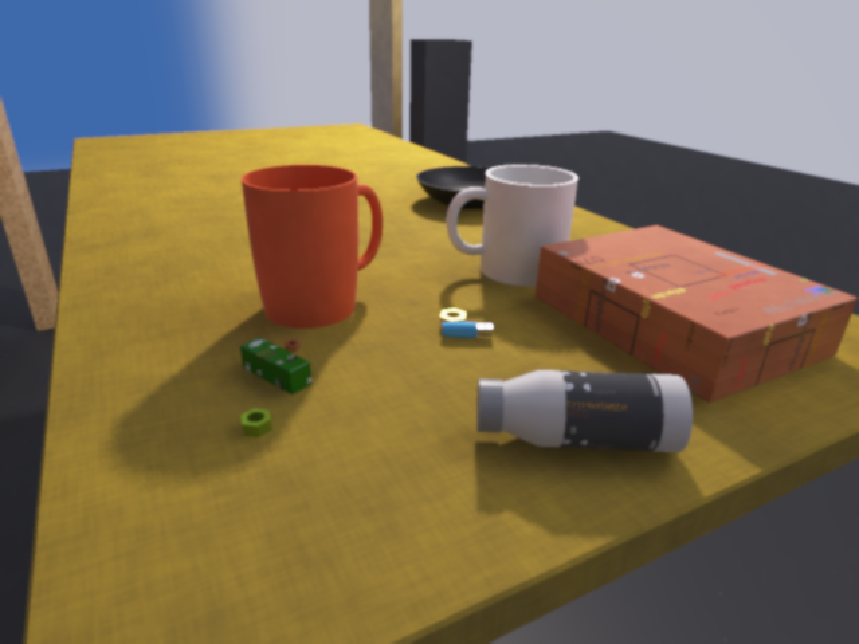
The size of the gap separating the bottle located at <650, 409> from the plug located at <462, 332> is 99 mm.
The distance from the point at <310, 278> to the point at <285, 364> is 85 mm.
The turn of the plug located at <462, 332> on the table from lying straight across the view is 1 deg.
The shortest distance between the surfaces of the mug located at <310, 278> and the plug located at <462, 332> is 79 mm.
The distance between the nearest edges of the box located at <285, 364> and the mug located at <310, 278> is 47 mm.
